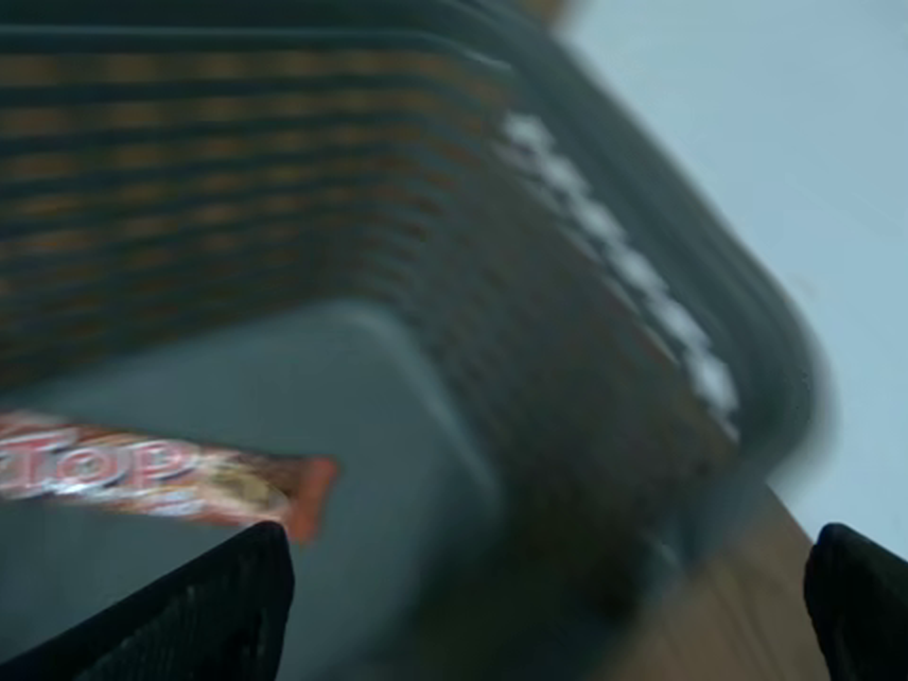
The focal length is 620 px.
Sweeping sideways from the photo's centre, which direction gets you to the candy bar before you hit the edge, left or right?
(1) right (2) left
2

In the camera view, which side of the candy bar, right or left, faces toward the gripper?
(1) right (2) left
1

